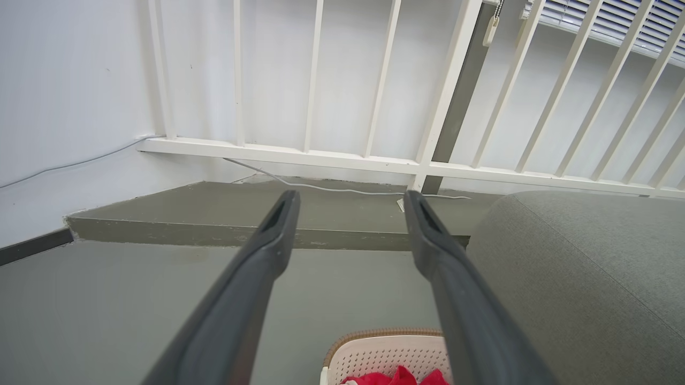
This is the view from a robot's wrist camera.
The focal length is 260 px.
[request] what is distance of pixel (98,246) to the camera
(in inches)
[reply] roughly 26.8in
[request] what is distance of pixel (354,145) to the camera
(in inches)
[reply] roughly 42.6in
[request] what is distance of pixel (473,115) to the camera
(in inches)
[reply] roughly 40.4in
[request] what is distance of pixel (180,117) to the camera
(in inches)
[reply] roughly 30.2in
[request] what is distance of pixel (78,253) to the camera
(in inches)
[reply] roughly 25.6in
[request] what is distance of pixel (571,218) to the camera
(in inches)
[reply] roughly 20.5in
